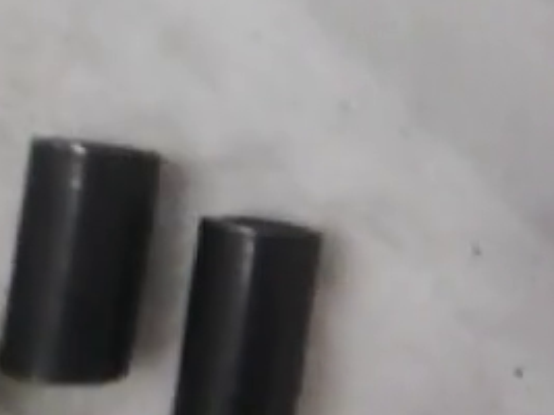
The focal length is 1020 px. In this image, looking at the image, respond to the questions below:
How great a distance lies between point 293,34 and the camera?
0.516 feet

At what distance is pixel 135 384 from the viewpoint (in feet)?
0.527

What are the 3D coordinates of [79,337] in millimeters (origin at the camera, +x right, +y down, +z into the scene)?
(-27, 18, 146)

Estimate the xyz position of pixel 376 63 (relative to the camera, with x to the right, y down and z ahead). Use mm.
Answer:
(15, -22, 157)

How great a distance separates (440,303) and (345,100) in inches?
1.38

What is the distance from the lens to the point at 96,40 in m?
0.159

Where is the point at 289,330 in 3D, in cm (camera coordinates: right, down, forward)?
(0.2, 1.8, 14.6)

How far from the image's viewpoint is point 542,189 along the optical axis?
6.12 inches

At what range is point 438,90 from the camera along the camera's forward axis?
15.6 centimetres

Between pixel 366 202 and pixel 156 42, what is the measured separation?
0.040 meters

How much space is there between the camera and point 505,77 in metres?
0.155

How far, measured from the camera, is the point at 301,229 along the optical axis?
0.150 m

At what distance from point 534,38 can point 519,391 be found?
5.6 centimetres

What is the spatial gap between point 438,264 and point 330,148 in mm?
25

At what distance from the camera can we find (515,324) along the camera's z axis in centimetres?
15.7

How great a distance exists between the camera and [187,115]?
159 millimetres

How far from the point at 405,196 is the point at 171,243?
3.7 centimetres

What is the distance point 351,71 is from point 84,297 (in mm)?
52
